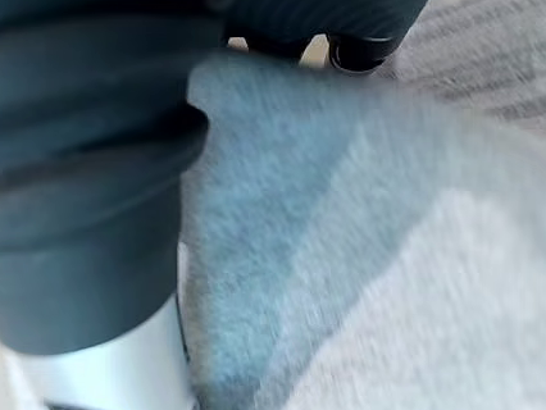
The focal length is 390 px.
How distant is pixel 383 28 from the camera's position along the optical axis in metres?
0.107

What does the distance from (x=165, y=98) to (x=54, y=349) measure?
4.4 centimetres

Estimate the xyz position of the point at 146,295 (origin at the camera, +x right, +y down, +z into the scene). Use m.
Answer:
(-0.022, 0.016, 0.066)

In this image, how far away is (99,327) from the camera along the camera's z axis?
61 mm

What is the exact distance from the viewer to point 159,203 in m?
0.064

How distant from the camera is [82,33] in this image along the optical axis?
0.044 meters

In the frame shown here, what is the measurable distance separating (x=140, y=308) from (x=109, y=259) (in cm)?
1.2

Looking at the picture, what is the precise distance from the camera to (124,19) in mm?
46

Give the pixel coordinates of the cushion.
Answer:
[415, 287]

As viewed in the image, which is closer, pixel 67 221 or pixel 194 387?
pixel 67 221

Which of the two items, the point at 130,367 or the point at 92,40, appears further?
the point at 130,367

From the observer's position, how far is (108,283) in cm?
6.0

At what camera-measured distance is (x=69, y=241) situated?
0.179ft

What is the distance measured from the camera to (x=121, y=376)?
0.067m

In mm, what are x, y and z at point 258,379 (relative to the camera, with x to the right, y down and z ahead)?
(-3, 40, 90)

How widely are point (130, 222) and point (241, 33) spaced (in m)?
0.053
